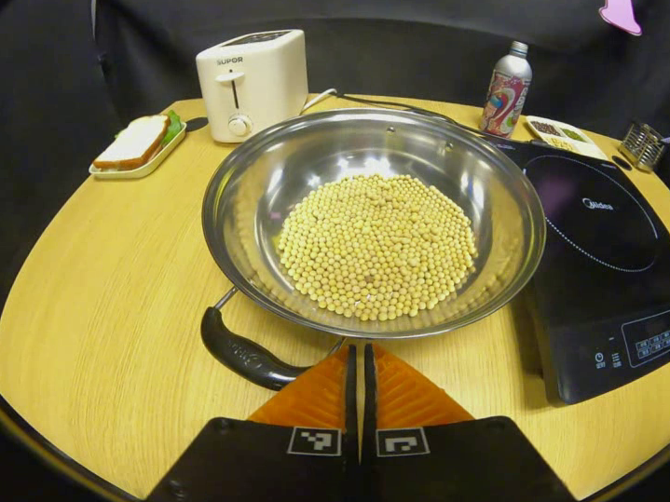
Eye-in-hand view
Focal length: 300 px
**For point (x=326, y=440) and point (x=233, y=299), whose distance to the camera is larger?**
Point (x=233, y=299)

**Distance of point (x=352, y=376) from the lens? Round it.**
~0.12 meters

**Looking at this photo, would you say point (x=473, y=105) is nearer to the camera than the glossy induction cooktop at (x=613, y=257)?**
Nope

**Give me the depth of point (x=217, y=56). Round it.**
~0.26 meters

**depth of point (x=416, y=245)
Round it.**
~0.23 meters

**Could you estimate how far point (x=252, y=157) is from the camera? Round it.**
~0.24 meters

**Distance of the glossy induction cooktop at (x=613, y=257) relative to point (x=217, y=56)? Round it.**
~0.46 meters

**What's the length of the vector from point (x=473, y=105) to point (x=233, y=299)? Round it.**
~0.68 meters

